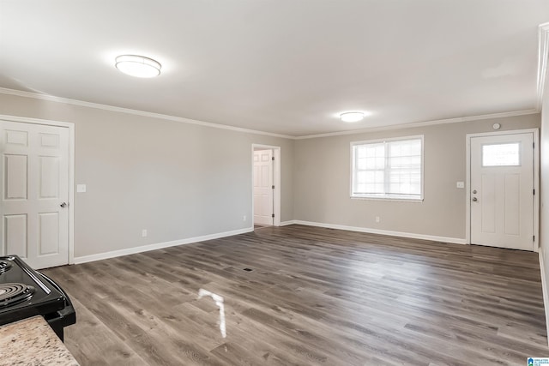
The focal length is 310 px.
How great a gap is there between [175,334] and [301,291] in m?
1.49

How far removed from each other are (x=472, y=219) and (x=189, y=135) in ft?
18.7

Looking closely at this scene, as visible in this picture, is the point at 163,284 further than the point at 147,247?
No

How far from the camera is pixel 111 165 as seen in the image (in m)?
4.95

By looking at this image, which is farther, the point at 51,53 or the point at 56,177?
the point at 56,177

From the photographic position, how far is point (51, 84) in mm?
3811

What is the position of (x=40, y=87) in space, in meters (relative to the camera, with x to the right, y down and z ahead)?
(-3.02, -1.23, 3.94)

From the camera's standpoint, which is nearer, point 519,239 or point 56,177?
point 56,177

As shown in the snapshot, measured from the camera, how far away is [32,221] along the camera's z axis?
14.0 feet

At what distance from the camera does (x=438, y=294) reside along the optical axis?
3381 millimetres

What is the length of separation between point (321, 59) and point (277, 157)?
512cm

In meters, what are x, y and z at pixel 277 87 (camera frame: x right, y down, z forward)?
(0.04, -1.23, 3.92)

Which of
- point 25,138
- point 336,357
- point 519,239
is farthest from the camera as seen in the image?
point 519,239

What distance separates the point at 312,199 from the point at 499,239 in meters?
4.07

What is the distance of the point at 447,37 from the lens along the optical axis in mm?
2547

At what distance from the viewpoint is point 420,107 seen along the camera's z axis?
198 inches

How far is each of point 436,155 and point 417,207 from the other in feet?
3.69

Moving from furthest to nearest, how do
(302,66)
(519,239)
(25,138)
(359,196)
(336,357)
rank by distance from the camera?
(359,196) → (519,239) → (25,138) → (302,66) → (336,357)

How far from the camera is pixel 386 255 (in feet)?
16.5

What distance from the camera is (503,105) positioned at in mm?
4910

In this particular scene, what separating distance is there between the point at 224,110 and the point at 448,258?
4.39 metres

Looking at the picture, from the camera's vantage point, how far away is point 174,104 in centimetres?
483

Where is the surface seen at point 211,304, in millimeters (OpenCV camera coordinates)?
(-647, 1249, 3133)
